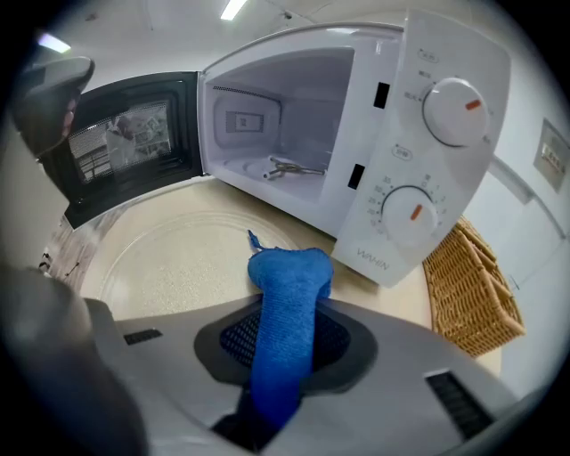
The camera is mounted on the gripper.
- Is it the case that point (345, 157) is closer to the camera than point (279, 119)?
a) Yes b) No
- a) Yes
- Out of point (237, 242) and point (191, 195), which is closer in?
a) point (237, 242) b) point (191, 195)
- a) point (237, 242)
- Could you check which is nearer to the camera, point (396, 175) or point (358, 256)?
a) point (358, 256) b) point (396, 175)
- b) point (396, 175)
